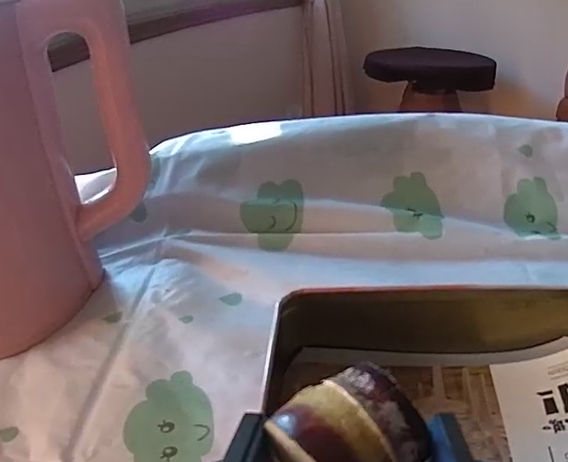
Q: Which is the far one, the surface at (368, 383) or the surface at (74, 444)?
A: That's the surface at (74, 444).
Q: Quick one: the surface at (144, 107) nearer the lens than the surface at (299, 220)? Answer yes or no.
A: No
Q: how far between the surface at (299, 220) and the surface at (368, 383)
(in cm) Roughly is fine.
A: approx 22 cm
